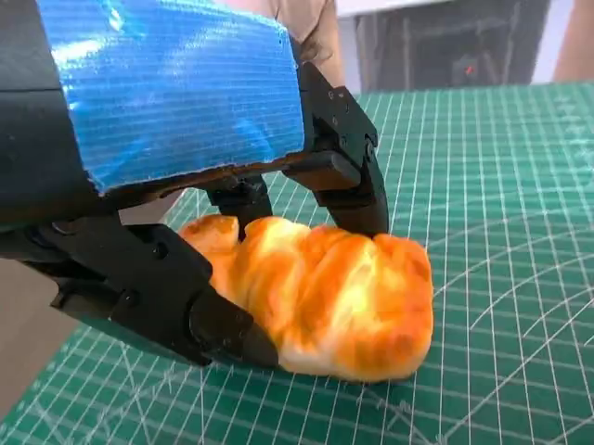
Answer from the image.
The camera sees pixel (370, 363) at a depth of 118 mm.
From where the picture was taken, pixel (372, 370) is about 118 mm away.
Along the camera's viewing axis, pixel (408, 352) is 117 mm out.
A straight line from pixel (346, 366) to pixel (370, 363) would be 8 mm long.
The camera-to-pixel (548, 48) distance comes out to 905 mm.
